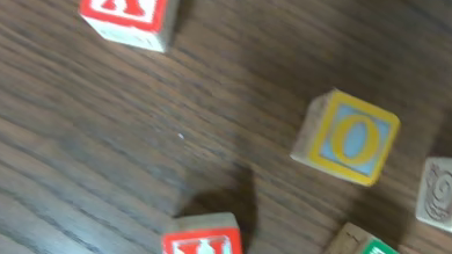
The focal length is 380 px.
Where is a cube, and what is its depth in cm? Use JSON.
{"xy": [349, 130], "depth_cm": 14.6}
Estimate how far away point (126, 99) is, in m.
0.171
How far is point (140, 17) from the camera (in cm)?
13.9
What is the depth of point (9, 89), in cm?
16.9
